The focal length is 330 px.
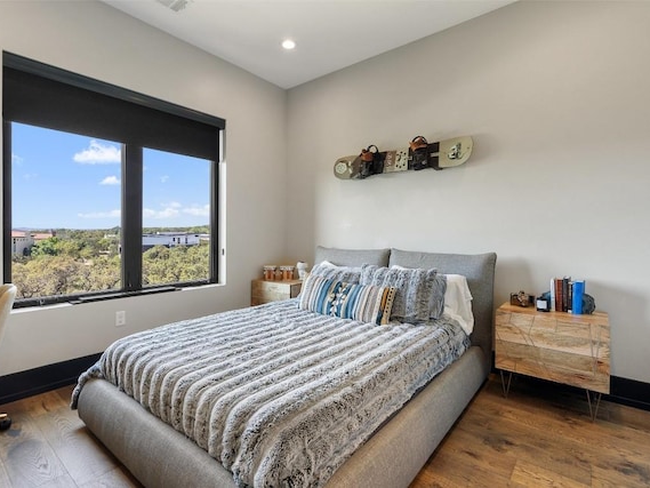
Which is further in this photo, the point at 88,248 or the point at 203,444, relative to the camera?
the point at 88,248

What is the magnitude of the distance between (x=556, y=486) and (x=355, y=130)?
3157 mm

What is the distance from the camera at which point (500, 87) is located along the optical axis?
2745 mm

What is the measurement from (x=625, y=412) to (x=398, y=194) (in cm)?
227

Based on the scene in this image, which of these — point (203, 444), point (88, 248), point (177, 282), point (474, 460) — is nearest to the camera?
point (203, 444)

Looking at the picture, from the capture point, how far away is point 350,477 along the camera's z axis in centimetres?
118

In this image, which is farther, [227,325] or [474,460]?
[227,325]

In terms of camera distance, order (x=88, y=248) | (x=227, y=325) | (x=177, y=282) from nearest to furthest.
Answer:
(x=227, y=325) < (x=88, y=248) < (x=177, y=282)

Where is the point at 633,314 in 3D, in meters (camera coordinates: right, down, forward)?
(2.06, 0.47, 2.31)

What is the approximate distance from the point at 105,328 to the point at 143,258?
669mm

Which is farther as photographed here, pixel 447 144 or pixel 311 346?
pixel 447 144

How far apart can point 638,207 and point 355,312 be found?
6.53 ft

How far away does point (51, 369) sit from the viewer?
2415mm

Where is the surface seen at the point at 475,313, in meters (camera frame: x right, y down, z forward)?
(1.17, 0.54, 2.64)

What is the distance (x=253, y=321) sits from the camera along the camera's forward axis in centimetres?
230

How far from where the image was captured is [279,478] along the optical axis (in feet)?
3.41

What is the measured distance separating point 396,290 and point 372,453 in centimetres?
130

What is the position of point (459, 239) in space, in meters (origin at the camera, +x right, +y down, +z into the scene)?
(1.17, -0.04, 2.95)

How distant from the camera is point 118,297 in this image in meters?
2.77

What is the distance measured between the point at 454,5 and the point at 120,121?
9.44 ft

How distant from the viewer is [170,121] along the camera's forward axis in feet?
10.3

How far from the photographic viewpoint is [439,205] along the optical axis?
3056mm

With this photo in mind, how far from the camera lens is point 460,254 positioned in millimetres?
2898
